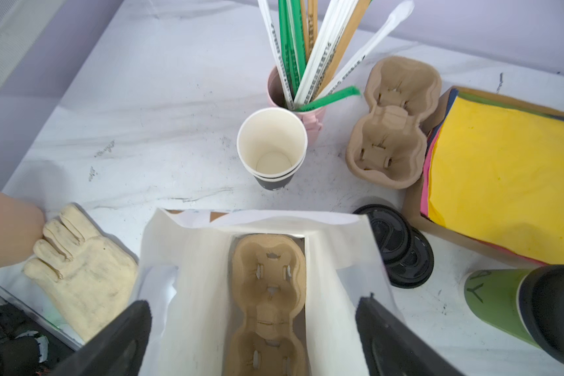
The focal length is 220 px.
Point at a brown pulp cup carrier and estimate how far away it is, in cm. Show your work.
Location: (385, 152)
Edge pixels: (378, 184), (408, 59)
Span in the image = sqrt((408 - 378)^2 + (184 - 59)^2) = 129 px
Real span: about 21.2 cm
Depth = focal length * real span / span in the image = 220 * 21.2 / 129 = 36.2 cm
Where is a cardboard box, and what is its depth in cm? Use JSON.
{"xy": [411, 213], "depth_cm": 32.1}
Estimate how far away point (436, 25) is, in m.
0.419
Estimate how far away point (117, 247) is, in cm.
38.7
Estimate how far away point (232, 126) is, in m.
0.433
